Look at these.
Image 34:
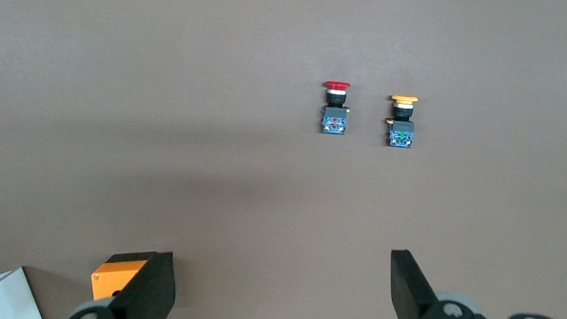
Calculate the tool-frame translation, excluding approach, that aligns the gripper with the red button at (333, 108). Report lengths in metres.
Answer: right by 0.053 meters, up by 0.038 meters
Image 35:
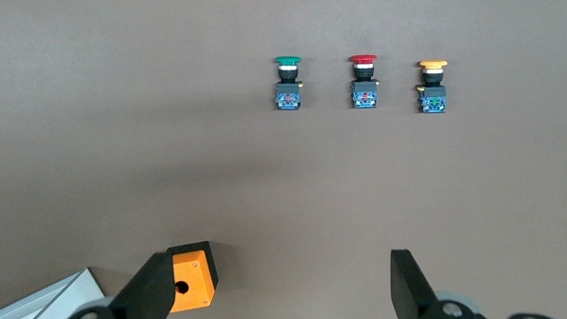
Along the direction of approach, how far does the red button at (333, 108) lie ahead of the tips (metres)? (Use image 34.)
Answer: 0.381 meters
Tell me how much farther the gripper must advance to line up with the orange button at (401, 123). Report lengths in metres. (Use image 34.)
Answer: 0.387 meters
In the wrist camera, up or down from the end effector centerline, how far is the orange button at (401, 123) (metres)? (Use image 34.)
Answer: up by 0.015 meters
